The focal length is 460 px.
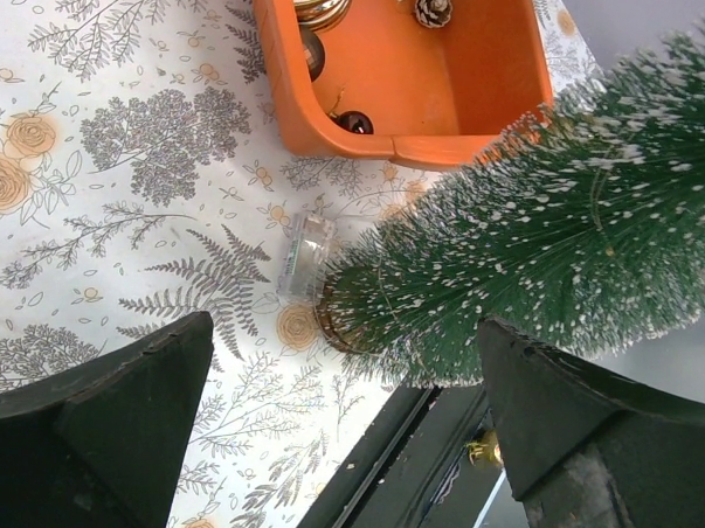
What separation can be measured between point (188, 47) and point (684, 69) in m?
0.358

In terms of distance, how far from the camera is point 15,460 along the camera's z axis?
0.199ft

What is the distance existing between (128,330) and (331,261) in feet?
0.562

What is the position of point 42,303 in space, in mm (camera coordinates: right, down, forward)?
(-206, 26, 298)

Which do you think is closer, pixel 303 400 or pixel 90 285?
pixel 90 285

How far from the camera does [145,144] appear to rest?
0.345 meters

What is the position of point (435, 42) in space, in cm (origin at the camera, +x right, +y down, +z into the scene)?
(9.3, -24.8, 50.9)

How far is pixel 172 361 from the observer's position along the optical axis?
0.115 m

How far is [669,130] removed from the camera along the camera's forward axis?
0.130 metres

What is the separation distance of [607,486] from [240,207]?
34.1 centimetres

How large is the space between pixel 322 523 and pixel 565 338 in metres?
0.296

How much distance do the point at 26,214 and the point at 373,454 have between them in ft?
1.101

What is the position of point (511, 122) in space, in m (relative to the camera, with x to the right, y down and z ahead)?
(0.161, -0.144, 0.461)

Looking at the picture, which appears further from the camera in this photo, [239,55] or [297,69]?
[239,55]

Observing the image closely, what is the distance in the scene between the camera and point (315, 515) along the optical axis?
1.241ft

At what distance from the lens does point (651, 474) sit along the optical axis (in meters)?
0.064

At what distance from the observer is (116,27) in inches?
13.58

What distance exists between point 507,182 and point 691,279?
0.223 feet

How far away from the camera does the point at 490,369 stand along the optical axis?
13.5cm

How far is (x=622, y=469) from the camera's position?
7.1 centimetres

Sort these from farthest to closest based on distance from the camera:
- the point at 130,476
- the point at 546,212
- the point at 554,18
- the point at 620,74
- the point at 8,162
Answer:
1. the point at 554,18
2. the point at 8,162
3. the point at 546,212
4. the point at 620,74
5. the point at 130,476

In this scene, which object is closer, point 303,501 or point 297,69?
point 297,69

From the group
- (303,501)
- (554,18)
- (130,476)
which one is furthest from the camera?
(554,18)
